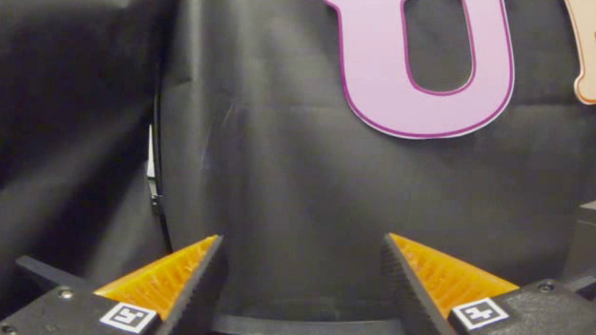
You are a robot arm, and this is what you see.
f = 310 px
[request] In this picture, how far from the camera is the point at <360, 120>? Roughly is fine. Say it as you would aloud.
[reply] forty centimetres
[request] How far back from the lens is the point at <531, 82>? Roughly is fine. Say it as you would aloud.
[reply] thirty-three centimetres
[request] Estimate the camera's range to the point at <305, 47>. Roughly is fine. Say it as you would aloud.
[reply] forty centimetres
[request] Distance between the point at <360, 120> and the point at <305, 47> please
Roughly is fine. Say it as you would aloud.
[reply] fourteen centimetres
[request] Guess how far the point at <154, 42> is from the lens. Roughly is fine. Say it as you would aloud.
[reply] thirty-five centimetres
